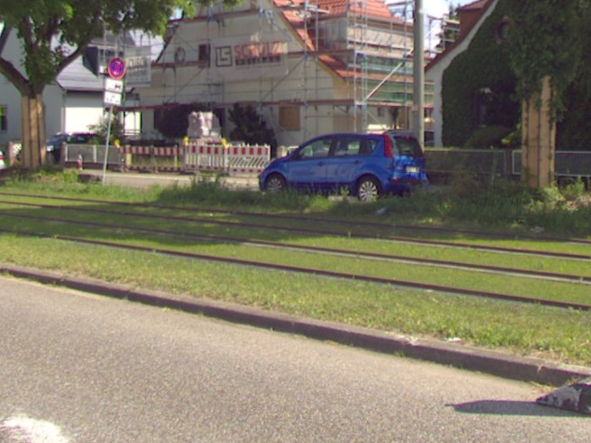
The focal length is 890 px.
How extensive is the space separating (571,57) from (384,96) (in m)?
23.5

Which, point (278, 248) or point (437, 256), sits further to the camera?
point (278, 248)

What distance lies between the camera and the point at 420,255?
37.0 feet

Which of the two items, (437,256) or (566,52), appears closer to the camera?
(437,256)

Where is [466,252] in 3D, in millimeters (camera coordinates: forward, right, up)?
(11619, 2209, -379)

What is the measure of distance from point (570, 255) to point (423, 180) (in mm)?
7611

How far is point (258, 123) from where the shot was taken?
38032 millimetres

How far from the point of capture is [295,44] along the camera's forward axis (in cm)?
3766

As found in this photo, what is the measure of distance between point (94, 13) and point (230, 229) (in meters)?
17.3

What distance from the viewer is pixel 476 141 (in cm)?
2880

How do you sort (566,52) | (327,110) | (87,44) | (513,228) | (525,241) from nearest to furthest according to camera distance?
(525,241) < (513,228) < (566,52) < (87,44) < (327,110)

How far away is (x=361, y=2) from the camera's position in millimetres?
39817

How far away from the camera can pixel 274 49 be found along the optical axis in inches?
1462

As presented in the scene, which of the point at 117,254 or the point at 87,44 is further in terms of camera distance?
the point at 87,44

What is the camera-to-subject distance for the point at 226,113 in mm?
40676

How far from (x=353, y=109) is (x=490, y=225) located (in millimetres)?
20500

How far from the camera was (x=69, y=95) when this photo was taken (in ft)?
161

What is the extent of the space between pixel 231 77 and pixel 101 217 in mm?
23285

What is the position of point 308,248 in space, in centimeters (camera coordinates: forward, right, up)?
(1168, 18, -32)

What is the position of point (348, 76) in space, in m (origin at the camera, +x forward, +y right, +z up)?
(36.59, 2.25, 5.84)

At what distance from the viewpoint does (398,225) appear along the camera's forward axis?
1500 centimetres

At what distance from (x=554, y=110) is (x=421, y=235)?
423 cm

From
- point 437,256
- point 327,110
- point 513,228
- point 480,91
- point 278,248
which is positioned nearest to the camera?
point 437,256
